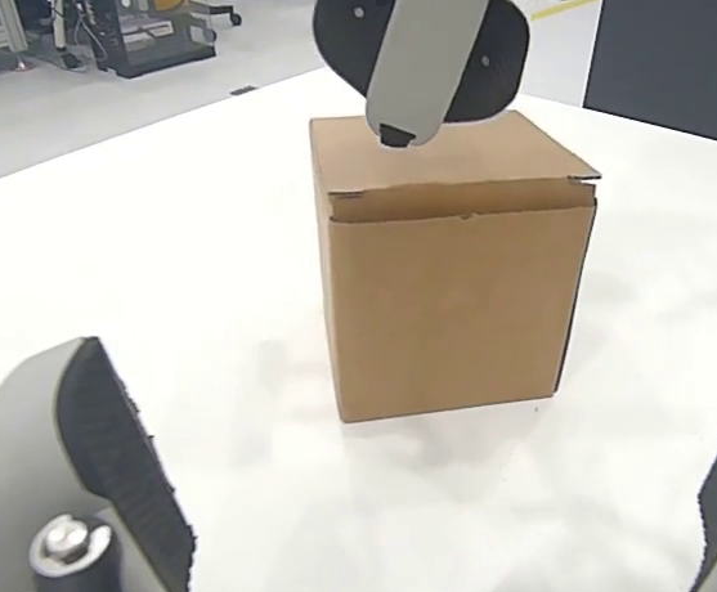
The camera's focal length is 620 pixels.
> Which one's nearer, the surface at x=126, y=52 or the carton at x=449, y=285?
The carton at x=449, y=285.
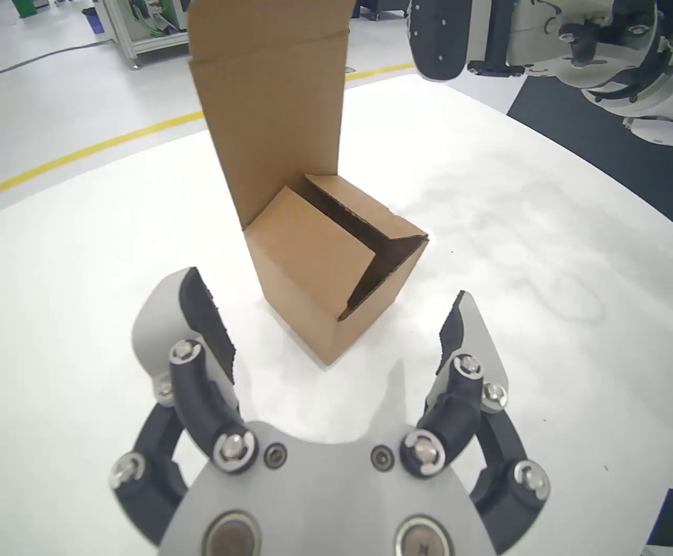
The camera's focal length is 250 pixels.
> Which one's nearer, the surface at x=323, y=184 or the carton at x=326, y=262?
The carton at x=326, y=262.
